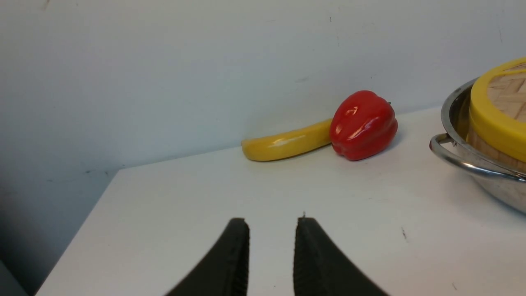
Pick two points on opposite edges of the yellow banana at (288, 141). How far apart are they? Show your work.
Real span ~ 3.5 cm
Edges: (286, 132), (292, 156)
Span in the image = sqrt((292 - 286)**2 + (156 - 132)**2) = 25 px
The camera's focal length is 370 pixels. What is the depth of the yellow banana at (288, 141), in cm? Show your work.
Distance = focal length * real span / span in the image = 370 * 3.5 / 25 = 51.8 cm
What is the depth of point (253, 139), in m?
0.585
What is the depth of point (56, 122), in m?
0.571
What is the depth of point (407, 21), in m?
0.508
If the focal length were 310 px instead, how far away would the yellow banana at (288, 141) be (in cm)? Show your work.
Distance = focal length * real span / span in the image = 310 * 3.5 / 25 = 43.4 cm
